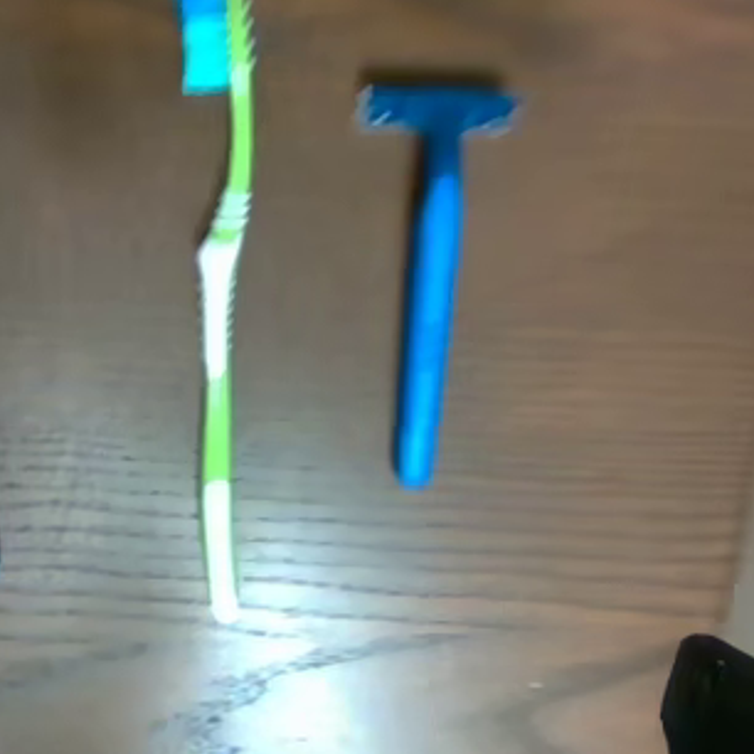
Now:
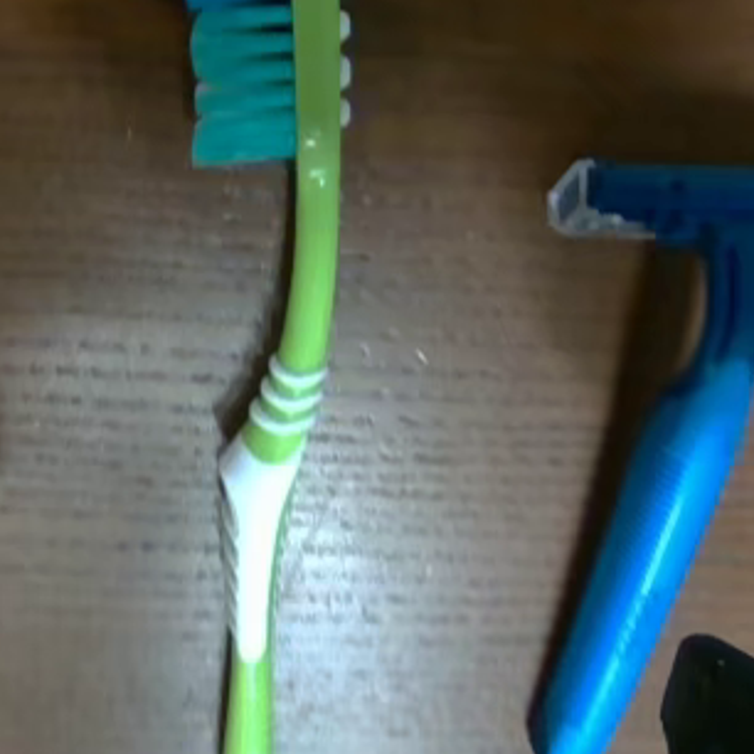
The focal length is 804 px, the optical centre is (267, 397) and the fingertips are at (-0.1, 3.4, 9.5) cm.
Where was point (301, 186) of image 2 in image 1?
[232, 97]
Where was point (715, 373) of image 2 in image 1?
[437, 182]
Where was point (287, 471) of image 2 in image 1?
[233, 249]
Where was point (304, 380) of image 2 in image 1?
[241, 197]
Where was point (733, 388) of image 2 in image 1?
[446, 188]
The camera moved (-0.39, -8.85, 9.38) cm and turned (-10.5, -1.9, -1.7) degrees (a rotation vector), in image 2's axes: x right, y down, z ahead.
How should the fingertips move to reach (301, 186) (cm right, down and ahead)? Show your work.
Same point in image 1: (232, 97)
Lens distortion: small
Without the rotation = (232, 97) rotated by (10.5, 1.9, 1.7) degrees = (269, -86)
Shift in y = -86 - 186 = -272 px
Pixels from centre = -86 - 397 = -483 px
Depth = (focal length * move down - pixels from centre * move ahead) / shift = (804 * (-8.85) - (-483) * 9.38) / (-272) = (-7115.4 - (-4530.54)) / (-272) = -2584.86 / (-272) = 9.5 cm
Right of the camera = (x - centre x) * depth / focal length = (301 - 267) * 9.5 / 804 = 0.4 cm
Down from the camera = (y - centre y) * depth / focal length = (186 - 397) * 9.5 / 804 = -2.5 cm
From the fingertips = (right, down, depth) - fingertips = (0.4, -2.5, 9.5) - (-0.1, 3.4, 9.5) = (0.5, -5.9, 0.0) cm
If I closed now, would that point be between the fingertips? no
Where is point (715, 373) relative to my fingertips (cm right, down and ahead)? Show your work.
Same point in image 1: (437, 182)
Lens distortion: small
Without the rotation = (437, 182) rotated by (10.5, 1.9, 1.7) degrees = (487, 18)
Shift in y = 18 - 373 = -355 px
Pixels from centre = 18 - 397 = -379 px
Depth = (focal length * move down - pixels from centre * move ahead) / shift = (804 * (-8.85) - (-379) * 9.38) / (-355) = (-7115.4 - (-3555.02)) / (-355) = -3560.38 / (-355) = 10.0 cm
Right of the camera = (x - centre x) * depth / focal length = (715 - 267) * 10.0 / 804 = 5.6 cm
Down from the camera = (y - centre y) * depth / focal length = (373 - 397) * 10.0 / 804 = -0.3 cm
From the fingertips = (right, down, depth) - fingertips = (5.6, -0.3, 10.0) - (-0.1, 3.4, 9.5) = (5.7, -3.7, 0.5) cm
If I closed now, would that point be between the fingertips? no
